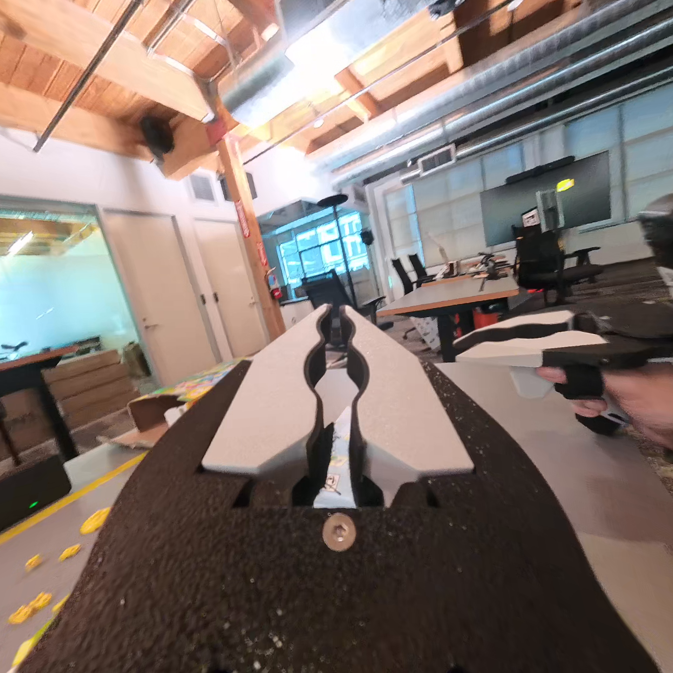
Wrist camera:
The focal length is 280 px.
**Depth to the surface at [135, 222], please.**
About 3.77 meters

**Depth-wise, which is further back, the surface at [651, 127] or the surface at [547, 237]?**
The surface at [651, 127]

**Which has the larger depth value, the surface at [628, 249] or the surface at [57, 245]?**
The surface at [628, 249]

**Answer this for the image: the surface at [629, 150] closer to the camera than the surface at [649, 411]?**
No

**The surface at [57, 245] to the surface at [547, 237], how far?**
About 5.11 meters

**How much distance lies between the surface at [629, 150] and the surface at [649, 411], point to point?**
About 7.01 meters

